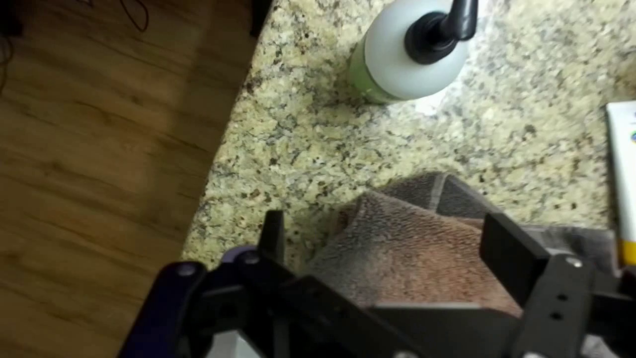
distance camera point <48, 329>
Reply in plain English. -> Point <48, 329> has a depth from the camera of 127.3 cm.
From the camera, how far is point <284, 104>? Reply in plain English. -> The depth at point <284, 104> is 34.6 cm.
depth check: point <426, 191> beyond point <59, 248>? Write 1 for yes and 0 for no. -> 0
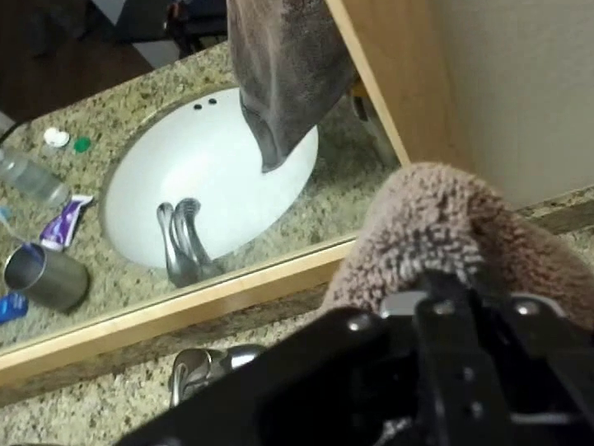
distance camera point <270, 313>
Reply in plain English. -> Point <270, 313> has a depth from the camera of 85.9 cm.
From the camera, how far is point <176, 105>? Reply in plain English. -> The depth at point <176, 105> is 118.5 cm.
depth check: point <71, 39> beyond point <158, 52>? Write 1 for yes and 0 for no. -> 1
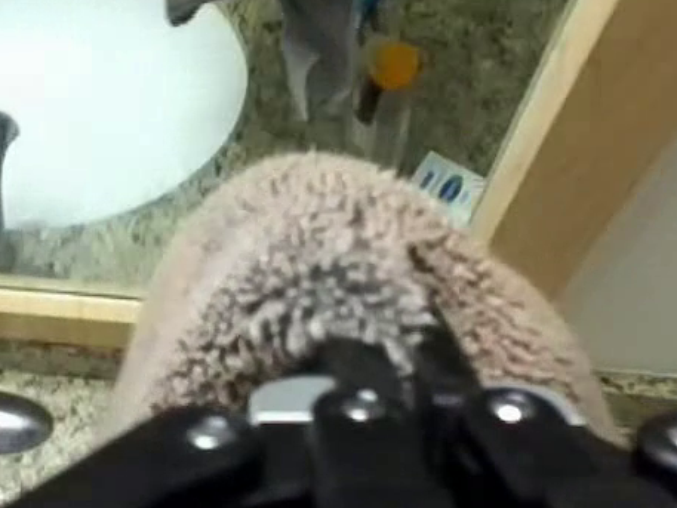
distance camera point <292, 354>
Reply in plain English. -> Point <292, 354> has a depth from the camera of 15.7 cm.
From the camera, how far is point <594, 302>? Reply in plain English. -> The depth at point <594, 302> is 73.4 cm.
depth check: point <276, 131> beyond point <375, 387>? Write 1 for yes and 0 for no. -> 1
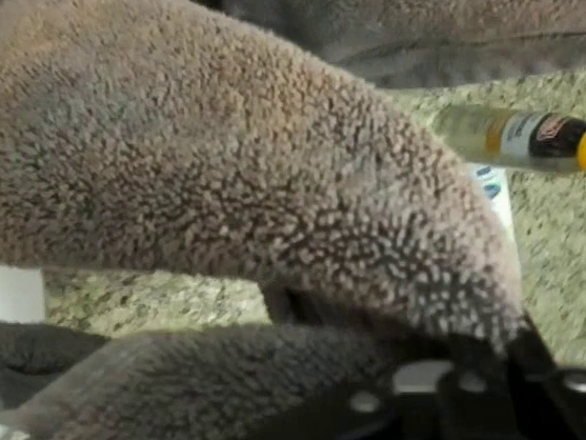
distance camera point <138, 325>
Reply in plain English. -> Point <138, 325> has a depth from the camera of 63.4 cm.
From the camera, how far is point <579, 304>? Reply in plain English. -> The depth at point <579, 304> is 89.1 cm.
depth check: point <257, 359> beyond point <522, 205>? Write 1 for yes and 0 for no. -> 0
